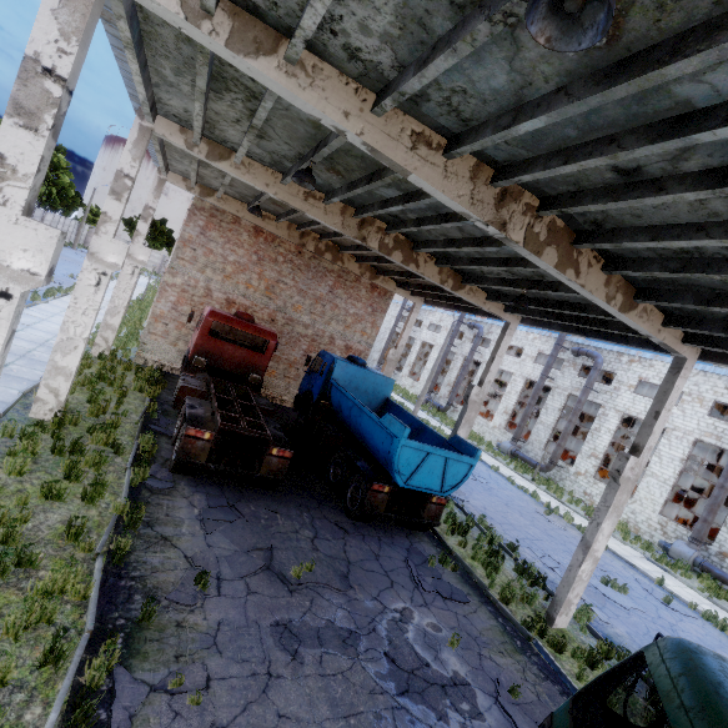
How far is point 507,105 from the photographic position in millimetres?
4841

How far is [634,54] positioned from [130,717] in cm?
858

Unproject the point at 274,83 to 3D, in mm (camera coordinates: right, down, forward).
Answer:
(-1136, -3553, 5010)

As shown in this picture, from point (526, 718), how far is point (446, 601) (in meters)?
2.69

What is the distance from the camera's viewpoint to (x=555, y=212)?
6.74 metres

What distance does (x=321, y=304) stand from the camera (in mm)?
20125

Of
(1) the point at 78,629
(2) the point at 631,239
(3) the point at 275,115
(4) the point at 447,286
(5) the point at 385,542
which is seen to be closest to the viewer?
(1) the point at 78,629

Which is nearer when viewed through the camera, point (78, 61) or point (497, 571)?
point (78, 61)

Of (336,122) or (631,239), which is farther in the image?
(631,239)

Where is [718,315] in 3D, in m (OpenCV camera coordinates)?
(7.11, -0.98, 8.08)

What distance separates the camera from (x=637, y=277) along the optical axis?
26.8 ft

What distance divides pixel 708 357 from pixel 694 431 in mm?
19227

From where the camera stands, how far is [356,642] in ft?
23.5

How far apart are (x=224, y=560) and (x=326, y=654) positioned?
8.53 ft

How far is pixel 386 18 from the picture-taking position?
161 inches

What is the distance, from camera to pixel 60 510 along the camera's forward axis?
728cm

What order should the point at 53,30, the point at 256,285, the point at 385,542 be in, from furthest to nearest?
the point at 256,285
the point at 385,542
the point at 53,30

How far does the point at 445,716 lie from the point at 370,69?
9.54 meters

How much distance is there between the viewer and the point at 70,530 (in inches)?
258

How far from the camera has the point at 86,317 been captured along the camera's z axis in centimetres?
980

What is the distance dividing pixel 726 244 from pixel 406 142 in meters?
4.60

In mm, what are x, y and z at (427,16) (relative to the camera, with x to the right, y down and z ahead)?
(625, -3409, 3901)
